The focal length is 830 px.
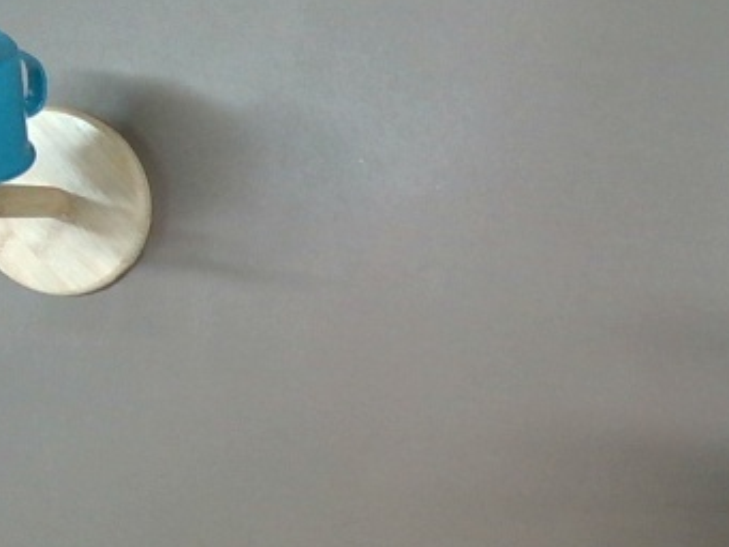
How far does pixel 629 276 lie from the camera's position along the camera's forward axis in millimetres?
562

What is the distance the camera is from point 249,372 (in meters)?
0.621

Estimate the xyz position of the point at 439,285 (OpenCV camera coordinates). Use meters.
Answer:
(0.054, 0.009, 0.589)

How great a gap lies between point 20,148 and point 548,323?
0.346 m

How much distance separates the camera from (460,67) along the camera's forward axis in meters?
0.575

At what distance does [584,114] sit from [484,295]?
0.469 feet

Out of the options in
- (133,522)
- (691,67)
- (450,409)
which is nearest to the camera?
(691,67)

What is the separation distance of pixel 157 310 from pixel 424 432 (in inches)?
8.40

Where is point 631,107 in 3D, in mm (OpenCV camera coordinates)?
(182, -113, 554)

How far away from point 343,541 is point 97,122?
346 mm

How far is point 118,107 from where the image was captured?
624 millimetres

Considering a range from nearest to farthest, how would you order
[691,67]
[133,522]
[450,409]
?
[691,67], [450,409], [133,522]

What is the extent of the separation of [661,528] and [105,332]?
433mm

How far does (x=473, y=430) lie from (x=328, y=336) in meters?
0.125

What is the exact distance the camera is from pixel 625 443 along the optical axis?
57.1 centimetres

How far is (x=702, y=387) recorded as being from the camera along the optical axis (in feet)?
1.829

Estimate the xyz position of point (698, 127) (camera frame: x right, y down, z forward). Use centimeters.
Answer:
(22.6, -10.1, 54.6)

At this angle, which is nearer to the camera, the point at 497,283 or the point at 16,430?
the point at 497,283

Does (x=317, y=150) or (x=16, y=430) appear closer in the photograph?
(x=317, y=150)

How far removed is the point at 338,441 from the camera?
61.2cm

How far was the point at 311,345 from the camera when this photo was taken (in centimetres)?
61.1

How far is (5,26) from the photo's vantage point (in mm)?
636

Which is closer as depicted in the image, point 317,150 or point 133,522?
point 317,150
